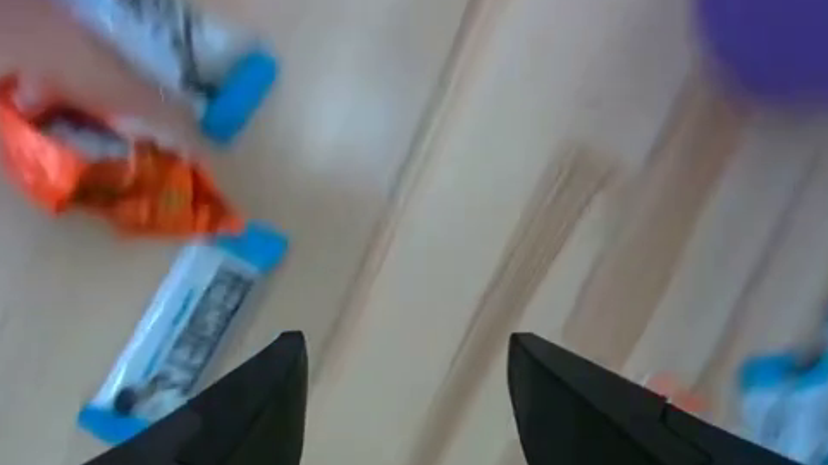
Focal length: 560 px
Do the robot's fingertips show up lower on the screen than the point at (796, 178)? Yes.
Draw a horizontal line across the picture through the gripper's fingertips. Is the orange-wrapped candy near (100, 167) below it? No.
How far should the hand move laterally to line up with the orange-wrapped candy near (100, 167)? 0.086m left to line up with the orange-wrapped candy near (100, 167).
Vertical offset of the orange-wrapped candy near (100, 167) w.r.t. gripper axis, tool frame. A correction of 0.025m up.
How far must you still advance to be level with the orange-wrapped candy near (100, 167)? Roughly 0.064m.
